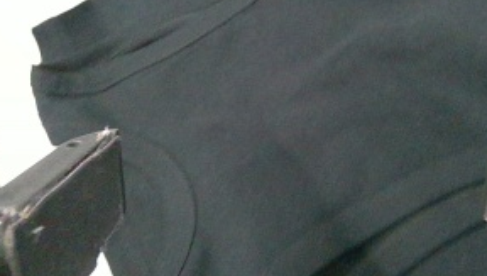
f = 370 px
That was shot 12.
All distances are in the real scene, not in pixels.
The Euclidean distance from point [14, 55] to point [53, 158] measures 26.2 cm.
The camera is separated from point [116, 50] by 26.2 cm.
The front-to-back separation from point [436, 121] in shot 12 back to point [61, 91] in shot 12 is 7.9 cm.
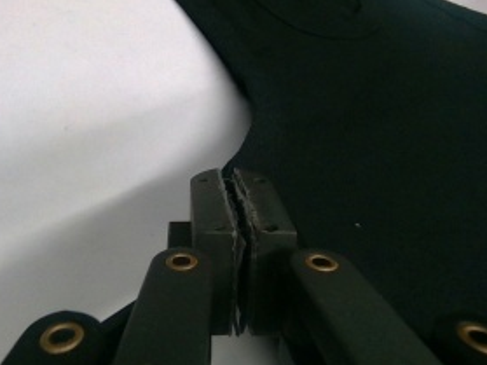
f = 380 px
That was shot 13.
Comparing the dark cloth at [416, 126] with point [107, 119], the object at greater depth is the dark cloth at [416, 126].
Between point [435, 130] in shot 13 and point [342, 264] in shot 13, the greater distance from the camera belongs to point [435, 130] in shot 13.
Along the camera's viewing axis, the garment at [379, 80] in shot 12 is 19.6 cm out.
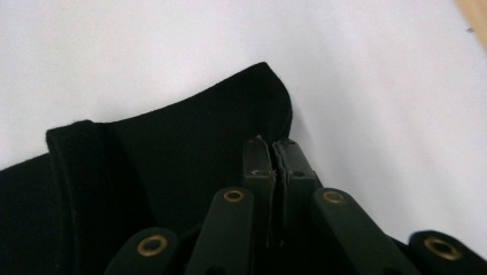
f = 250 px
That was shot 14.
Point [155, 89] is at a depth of 13.0 cm.
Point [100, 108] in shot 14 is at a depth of 12.5 cm.
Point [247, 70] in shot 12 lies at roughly 22.5 cm from the camera.
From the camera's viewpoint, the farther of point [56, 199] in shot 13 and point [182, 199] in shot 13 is point [182, 199] in shot 13.
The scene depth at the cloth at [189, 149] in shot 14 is 10.0 cm.
